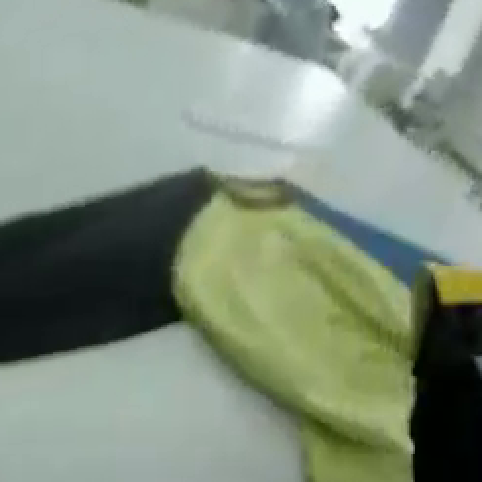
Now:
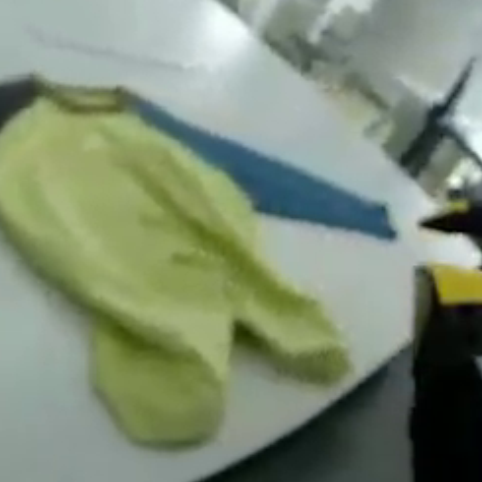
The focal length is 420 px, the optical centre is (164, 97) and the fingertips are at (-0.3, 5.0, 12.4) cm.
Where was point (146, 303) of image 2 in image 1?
[347, 402]
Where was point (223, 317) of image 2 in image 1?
[405, 407]
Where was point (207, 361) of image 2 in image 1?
[405, 450]
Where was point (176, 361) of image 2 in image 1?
[377, 452]
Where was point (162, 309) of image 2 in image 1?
[360, 406]
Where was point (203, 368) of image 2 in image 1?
[402, 457]
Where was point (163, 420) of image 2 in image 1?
out of view
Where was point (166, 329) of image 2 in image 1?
[368, 425]
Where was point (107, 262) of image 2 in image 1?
[311, 367]
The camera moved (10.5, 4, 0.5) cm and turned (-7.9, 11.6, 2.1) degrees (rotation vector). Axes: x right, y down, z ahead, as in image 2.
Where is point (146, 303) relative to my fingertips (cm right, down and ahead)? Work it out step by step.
Match in image 1: (347, 402)
Lens distortion: too large to triangulate
Depth ≈ 27.2 cm
Right of the camera ≈ -1.3 cm
Down from the camera ≈ 14.6 cm
Offset = (right, down, depth) - fingertips = (-1.3, 14.6, 27.2) - (-0.3, 5.0, 12.4) = (-1.0, 9.6, 14.8) cm
Between the fingers? no
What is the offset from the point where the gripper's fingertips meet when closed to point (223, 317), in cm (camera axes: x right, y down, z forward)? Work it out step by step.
Match in image 1: (405, 407)
Lens distortion: too large to triangulate
Depth ≈ 28.1 cm
Right of the camera ≈ 4.4 cm
Down from the camera ≈ 16.4 cm
Offset = (right, down, depth) - fingertips = (4.4, 16.4, 28.1) - (-0.3, 5.0, 12.4) = (4.7, 11.4, 15.7) cm
Between the fingers? no
